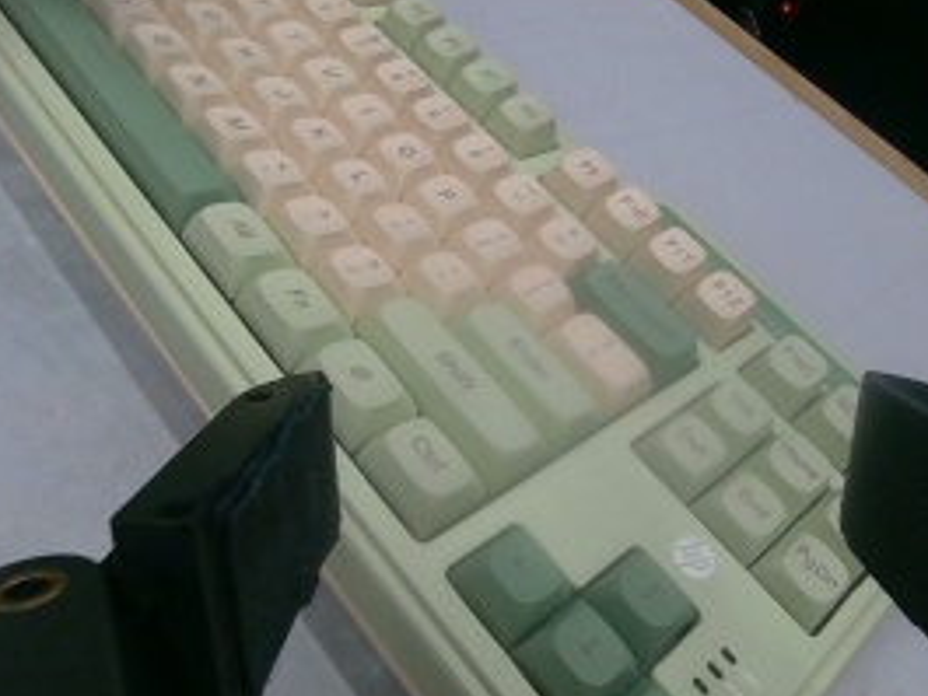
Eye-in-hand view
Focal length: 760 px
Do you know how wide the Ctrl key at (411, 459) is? 0.022 meters.
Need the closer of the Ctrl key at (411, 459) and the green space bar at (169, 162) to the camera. The Ctrl key.
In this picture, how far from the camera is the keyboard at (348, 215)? 0.194 meters.
